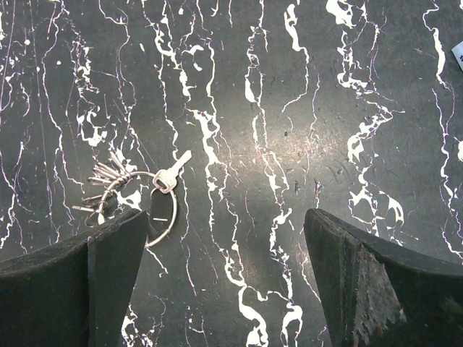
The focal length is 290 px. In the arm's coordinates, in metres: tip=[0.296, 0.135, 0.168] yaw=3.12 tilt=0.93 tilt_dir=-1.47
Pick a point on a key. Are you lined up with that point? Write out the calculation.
Key: at (164, 181)
Where the gripper would land if it went straight down: (243, 197)
Offset right in the picture: about -0.085 m
Offset up in the picture: about 0.018 m
Picture right, in the arm's axes = (cos(yaw), sin(yaw)) = (cos(3.12), sin(3.12)) = (-1.000, 0.022)
Picture up, in the arm's axes = (-sin(yaw), cos(yaw)) = (-0.022, -1.000)
Move = offset right * picture right + offset up * picture up = -0.085 * (-1.000, 0.022) + 0.018 * (-0.022, -1.000) = (0.085, -0.020) m
New position = tip + move = (0.296, 0.135) + (0.085, -0.020) = (0.381, 0.115) m
Distance to move = sqrt(0.085^2 + (-0.020)^2) = 0.087 m
Lined up (within 0.02 m)? 0.087 >= 0.02, so no
